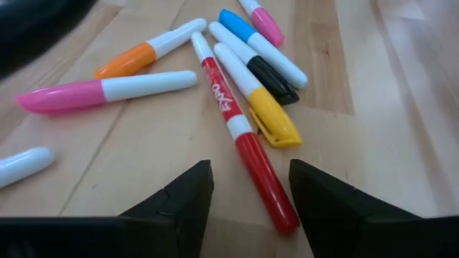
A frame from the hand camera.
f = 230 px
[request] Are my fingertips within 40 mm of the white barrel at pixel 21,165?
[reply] No
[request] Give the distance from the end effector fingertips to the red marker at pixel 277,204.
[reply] The red marker at pixel 277,204 is 2.0 cm away.
